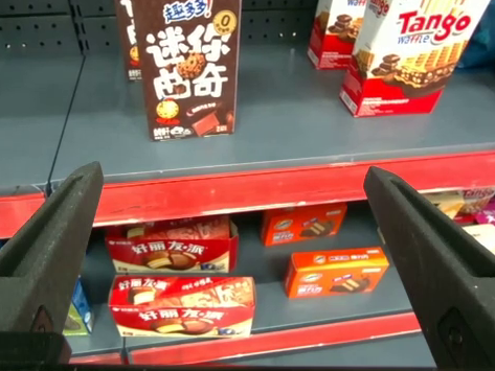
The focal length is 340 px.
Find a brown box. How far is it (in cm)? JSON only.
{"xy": [176, 65], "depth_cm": 30.7}
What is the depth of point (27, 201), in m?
0.305
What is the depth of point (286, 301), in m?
0.682
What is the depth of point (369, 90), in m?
0.403
